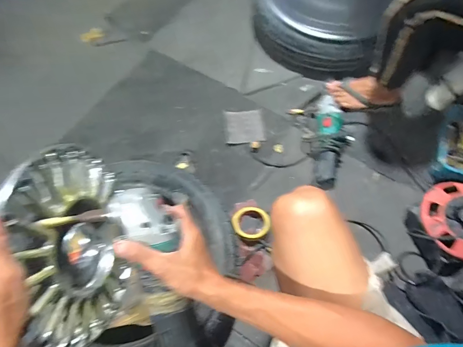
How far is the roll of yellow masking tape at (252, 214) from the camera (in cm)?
78.8
